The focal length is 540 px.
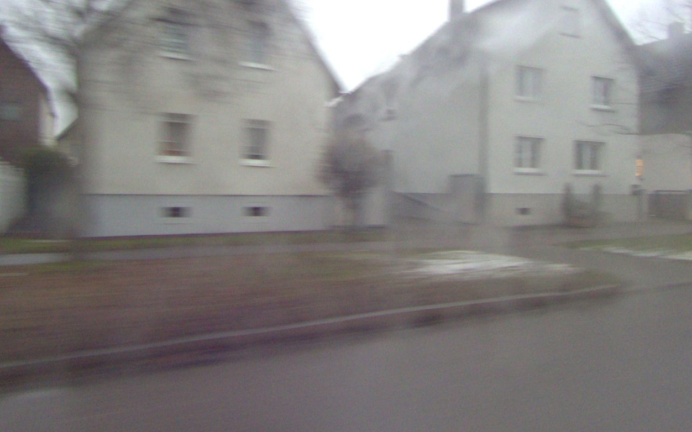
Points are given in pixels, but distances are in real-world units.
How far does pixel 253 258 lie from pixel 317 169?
924cm

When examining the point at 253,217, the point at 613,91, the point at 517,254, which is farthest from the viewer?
the point at 613,91

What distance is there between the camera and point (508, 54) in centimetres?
2082

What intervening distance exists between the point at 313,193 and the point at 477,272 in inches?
387

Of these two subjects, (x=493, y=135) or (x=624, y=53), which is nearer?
(x=493, y=135)

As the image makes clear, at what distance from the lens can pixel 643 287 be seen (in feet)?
27.3

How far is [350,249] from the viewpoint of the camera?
9.44 meters

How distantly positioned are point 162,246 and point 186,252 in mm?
835

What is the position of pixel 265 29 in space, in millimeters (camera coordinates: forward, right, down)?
(6532, -992, -2217)

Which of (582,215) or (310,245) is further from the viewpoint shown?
(582,215)

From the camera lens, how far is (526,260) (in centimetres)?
911

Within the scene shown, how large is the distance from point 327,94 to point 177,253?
33.6 ft

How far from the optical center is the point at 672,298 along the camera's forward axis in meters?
7.62

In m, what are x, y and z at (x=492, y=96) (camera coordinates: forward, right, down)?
(20.53, 5.47, -4.30)

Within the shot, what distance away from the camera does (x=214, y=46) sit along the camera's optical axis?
15216mm

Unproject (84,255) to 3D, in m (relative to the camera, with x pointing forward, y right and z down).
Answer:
(7.55, -3.71, 0.54)

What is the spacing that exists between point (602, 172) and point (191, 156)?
57.0 ft

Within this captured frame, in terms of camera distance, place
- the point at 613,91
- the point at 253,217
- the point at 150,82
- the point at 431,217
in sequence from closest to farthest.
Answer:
1. the point at 150,82
2. the point at 253,217
3. the point at 431,217
4. the point at 613,91

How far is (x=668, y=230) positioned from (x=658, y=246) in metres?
3.19

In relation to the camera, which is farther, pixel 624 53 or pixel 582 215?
pixel 624 53

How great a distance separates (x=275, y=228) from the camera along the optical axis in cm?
1402

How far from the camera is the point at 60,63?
785 centimetres

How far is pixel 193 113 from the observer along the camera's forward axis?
15.0m
